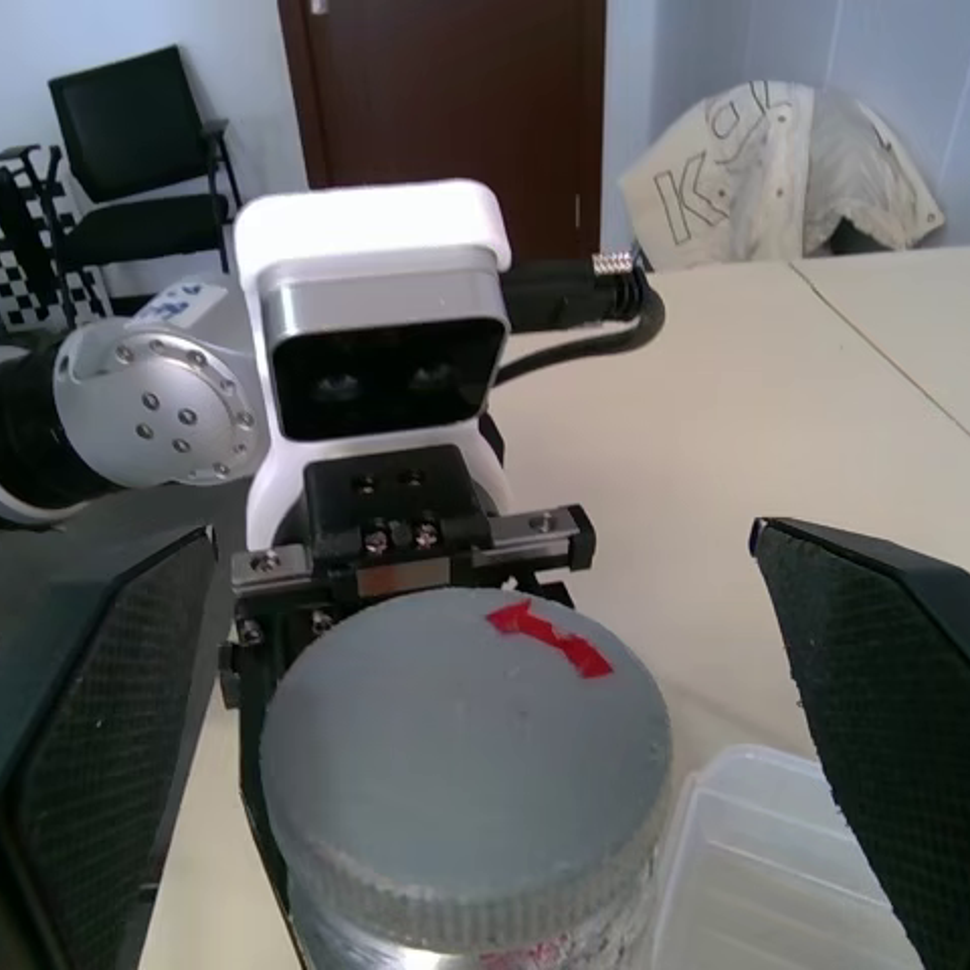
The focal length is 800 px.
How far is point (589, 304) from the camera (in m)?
0.163
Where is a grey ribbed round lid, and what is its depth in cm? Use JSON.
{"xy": [463, 787], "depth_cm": 8.5}
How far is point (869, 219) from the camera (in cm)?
106.8
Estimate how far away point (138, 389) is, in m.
0.245
